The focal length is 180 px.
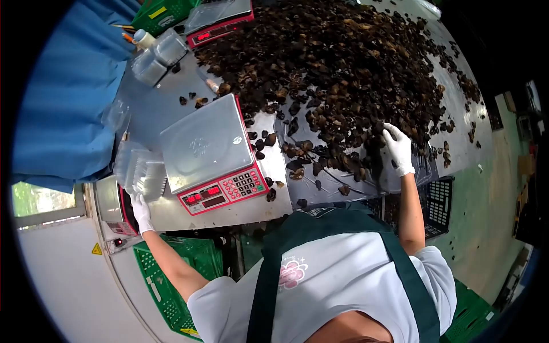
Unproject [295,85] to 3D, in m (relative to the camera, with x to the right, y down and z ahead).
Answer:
(0.050, -0.296, 0.519)

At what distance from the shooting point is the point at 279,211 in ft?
1.790

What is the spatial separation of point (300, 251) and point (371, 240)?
116 millimetres

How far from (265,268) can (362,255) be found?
14.8cm

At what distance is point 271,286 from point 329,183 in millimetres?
379

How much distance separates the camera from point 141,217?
0.415 metres

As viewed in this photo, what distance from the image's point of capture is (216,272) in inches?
27.00

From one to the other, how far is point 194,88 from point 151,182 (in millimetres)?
388

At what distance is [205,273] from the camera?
596 millimetres

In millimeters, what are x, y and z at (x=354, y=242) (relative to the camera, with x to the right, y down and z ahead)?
(115, 104, 244)

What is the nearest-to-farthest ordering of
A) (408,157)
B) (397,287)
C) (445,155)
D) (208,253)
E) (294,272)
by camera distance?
(397,287)
(294,272)
(408,157)
(445,155)
(208,253)

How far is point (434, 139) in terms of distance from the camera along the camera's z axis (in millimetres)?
470

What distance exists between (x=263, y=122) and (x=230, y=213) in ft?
1.040

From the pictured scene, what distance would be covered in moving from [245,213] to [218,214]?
98mm

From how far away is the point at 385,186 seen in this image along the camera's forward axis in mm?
506

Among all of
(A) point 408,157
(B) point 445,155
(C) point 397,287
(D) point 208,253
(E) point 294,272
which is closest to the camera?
(C) point 397,287

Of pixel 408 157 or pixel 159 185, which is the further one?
pixel 159 185

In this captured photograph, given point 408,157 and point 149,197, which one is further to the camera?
point 149,197

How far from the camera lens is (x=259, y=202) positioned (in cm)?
55.1

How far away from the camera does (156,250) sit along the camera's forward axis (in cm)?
35.2

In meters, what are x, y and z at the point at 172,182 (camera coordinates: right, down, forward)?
(-0.340, 0.020, 0.477)

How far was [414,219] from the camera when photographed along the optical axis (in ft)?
1.063

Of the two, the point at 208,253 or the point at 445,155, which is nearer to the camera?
the point at 445,155
